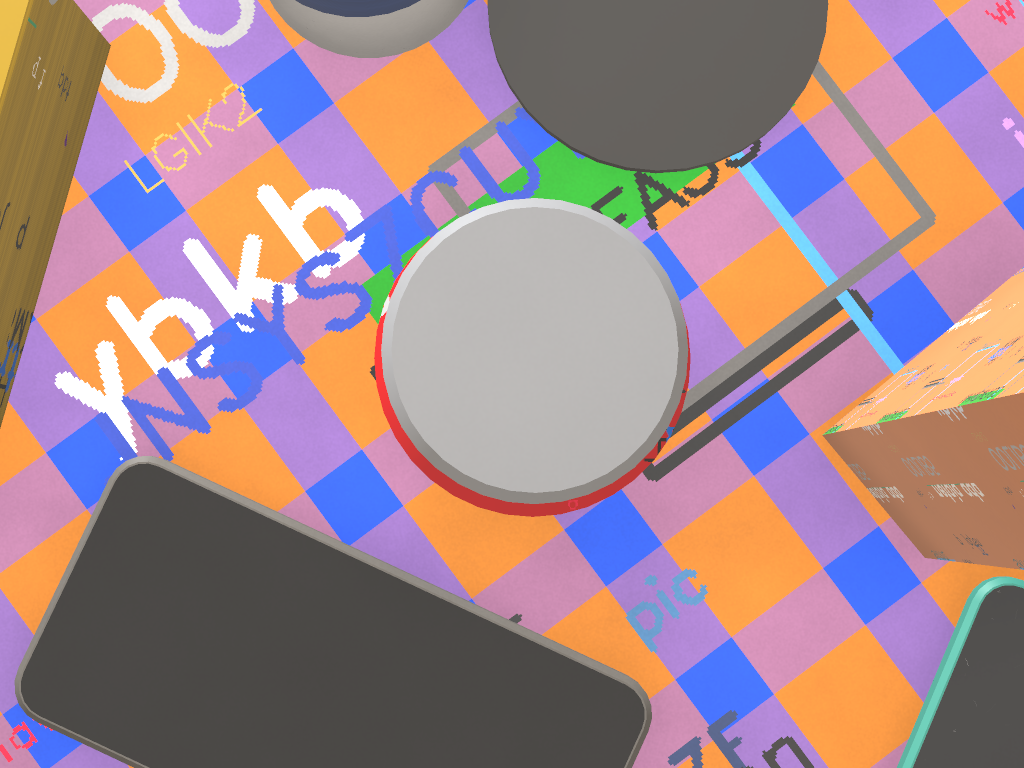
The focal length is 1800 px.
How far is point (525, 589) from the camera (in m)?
0.463
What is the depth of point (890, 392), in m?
0.436
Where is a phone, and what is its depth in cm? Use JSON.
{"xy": [296, 651], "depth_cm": 45.3}
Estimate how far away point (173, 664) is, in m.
0.453
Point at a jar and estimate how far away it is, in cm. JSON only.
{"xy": [532, 357], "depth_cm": 32.6}
